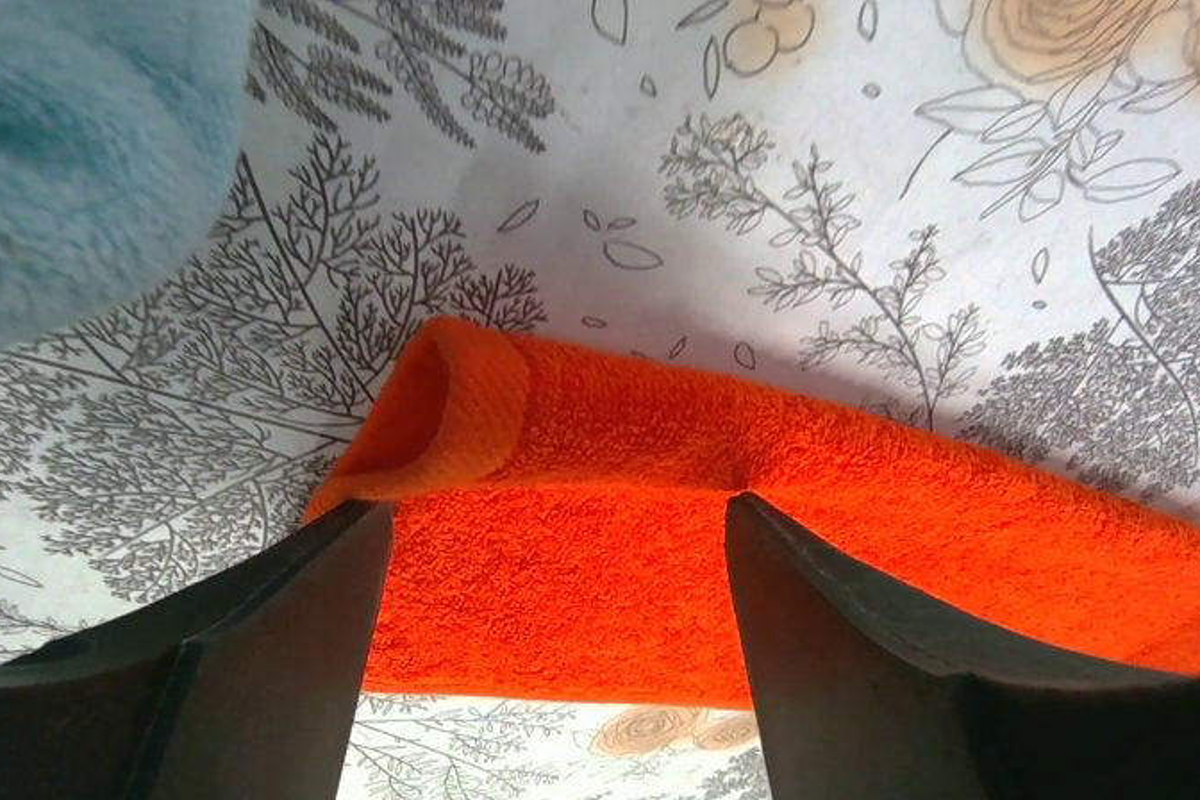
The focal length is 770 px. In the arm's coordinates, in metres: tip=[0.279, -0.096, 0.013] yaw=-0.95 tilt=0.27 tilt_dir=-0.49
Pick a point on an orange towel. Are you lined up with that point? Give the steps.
Orange towel: at (558, 454)
Spot straight below the gripper: (546, 476)
Gap right in the image: about -0.001 m
Gap up in the image: about 0.021 m
Image right, in the arm's axes = (cos(yaw), sin(yaw)) = (cos(-0.95), sin(-0.95)) = (0.582, -0.813)
Image up, in the arm's axes = (-sin(yaw), cos(yaw)) = (0.813, 0.582)
Move = gap right * image right + gap up * image up = -0.001 * (0.582, -0.813) + 0.021 * (0.813, 0.582) = (0.016, 0.013) m
Goal = tip + move = (0.279, -0.096) + (0.016, 0.013) = (0.295, -0.083) m
Length of the move = sqrt(0.016^2 + 0.013^2) = 0.021 m
Lined up (within 0.02 m)? 0.021 >= 0.02, so no
